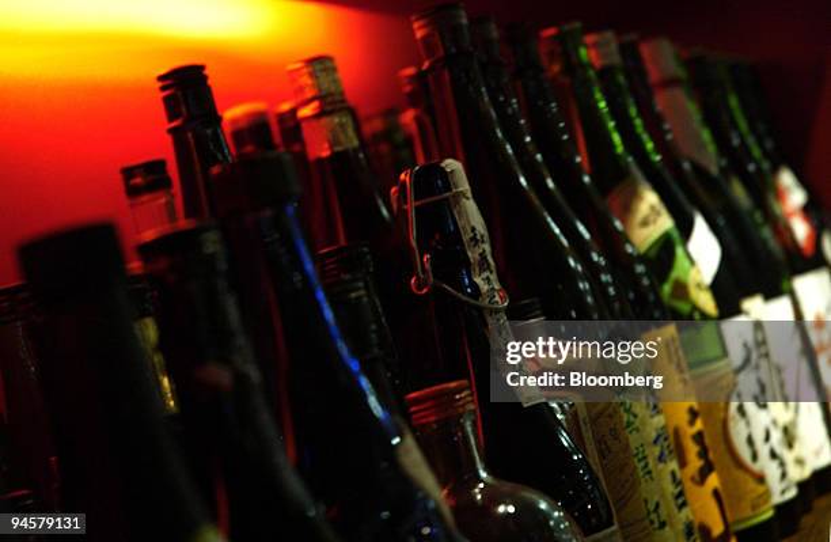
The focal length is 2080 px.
Depth of the bottle cap @ (x=72, y=262) from the viewer (centimetres)?
=> approximately 82.4 cm
How far is the bottle neck @ (x=595, y=120) from where the picture was taken (centimetres)?
=> approximately 153.7 cm
Tell me how far into the scene the black bottle @ (x=539, y=166) sits, measured from the camera. (in centimetres)
=> approximately 138.1 cm
Given 160 cm, is the bottle label @ (x=482, y=262) nearer the camera than that?
=> yes
Estimate depth: the surface at (x=507, y=398). (in centimetres)
=> approximately 112.4 cm
If you measured from the camera, would the surface at (x=626, y=374) or the surface at (x=386, y=167) be closer?
=> the surface at (x=626, y=374)
The surface at (x=175, y=272) — depth (centimetres)?
=> approximately 85.4 cm
